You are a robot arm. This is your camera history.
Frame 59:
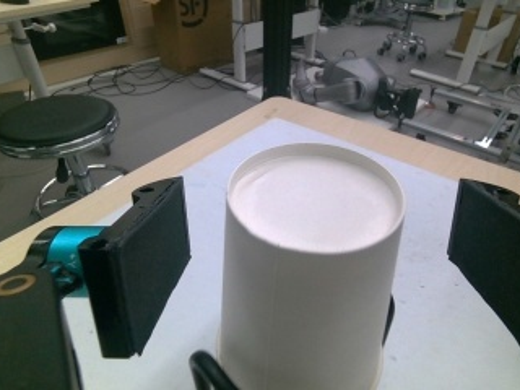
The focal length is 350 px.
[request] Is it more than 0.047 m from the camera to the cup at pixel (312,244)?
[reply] yes
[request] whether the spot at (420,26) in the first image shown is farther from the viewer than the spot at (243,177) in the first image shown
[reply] yes
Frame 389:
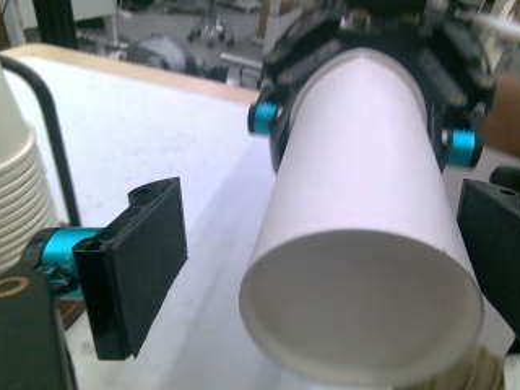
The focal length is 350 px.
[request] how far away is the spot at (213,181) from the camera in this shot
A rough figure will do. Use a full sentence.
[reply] The spot at (213,181) sits 0.3 m from the camera.
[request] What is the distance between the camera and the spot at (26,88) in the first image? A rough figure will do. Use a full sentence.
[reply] The camera is separated from the spot at (26,88) in the first image by 2.1 m.
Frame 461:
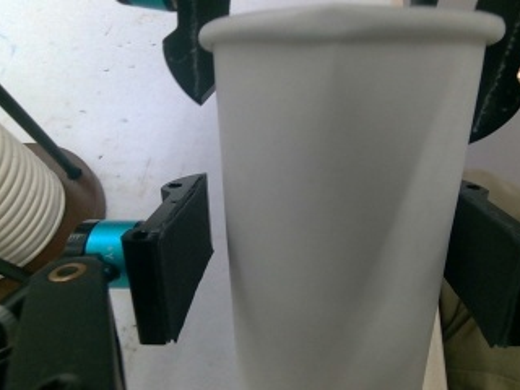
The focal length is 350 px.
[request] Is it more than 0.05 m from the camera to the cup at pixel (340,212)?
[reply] yes
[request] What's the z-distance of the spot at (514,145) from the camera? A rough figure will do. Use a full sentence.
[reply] The depth at the spot at (514,145) is 1.0 m.
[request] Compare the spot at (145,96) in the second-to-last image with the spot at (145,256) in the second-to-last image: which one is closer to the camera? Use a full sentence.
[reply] Between the spot at (145,96) in the second-to-last image and the spot at (145,256) in the second-to-last image, the one that comes first in depth is the spot at (145,256) in the second-to-last image.
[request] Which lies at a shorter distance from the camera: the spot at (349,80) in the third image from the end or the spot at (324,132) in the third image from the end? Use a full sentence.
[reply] The nearer to the camera, of the spot at (349,80) in the third image from the end and the spot at (324,132) in the third image from the end, is the spot at (324,132) in the third image from the end.
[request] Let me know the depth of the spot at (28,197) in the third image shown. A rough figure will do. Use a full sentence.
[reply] The depth at the spot at (28,197) in the third image shown is 0.2 m.
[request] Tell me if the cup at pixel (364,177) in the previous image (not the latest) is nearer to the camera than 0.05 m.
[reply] no
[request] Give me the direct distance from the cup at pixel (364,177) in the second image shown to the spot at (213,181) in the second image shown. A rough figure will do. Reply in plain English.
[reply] Straight-line distance, the cup at pixel (364,177) in the second image shown to the spot at (213,181) in the second image shown: 0.3 m.
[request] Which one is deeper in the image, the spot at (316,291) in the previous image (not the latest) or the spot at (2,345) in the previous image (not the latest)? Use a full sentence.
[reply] For the spot at (2,345) in the previous image (not the latest) versus the spot at (316,291) in the previous image (not the latest), the deeper object is the spot at (316,291) in the previous image (not the latest).
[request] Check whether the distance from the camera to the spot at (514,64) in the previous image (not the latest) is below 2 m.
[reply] no
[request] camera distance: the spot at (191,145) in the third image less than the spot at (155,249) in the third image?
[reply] no
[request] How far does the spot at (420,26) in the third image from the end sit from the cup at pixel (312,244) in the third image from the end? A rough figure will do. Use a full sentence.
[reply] Measured point to point, the cup at pixel (312,244) in the third image from the end and the spot at (420,26) in the third image from the end are 4.4 m apart.
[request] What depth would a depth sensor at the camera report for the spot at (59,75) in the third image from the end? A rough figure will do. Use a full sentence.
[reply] The distance between the lens and the spot at (59,75) in the third image from the end is 2.3 m.
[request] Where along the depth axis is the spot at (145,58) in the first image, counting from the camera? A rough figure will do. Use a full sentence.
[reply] The distance between the lens and the spot at (145,58) in the first image is 2.7 m.
